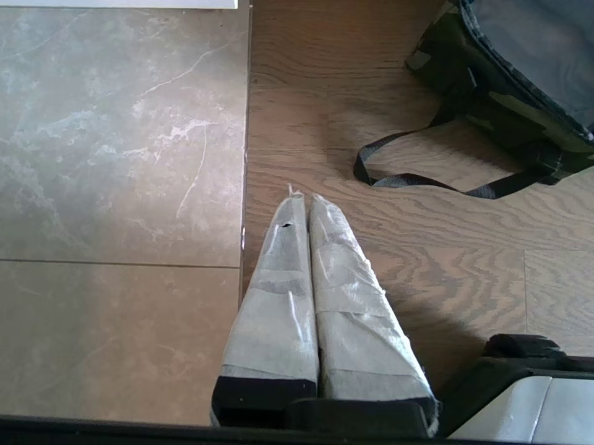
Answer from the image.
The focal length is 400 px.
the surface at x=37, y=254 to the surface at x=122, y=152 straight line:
21.0 cm
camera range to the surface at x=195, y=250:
61.7 cm
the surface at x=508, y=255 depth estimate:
64.7 cm
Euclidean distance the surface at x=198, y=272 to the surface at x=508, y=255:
48.7 cm
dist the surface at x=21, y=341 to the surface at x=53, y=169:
27.7 cm
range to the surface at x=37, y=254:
60.2 cm
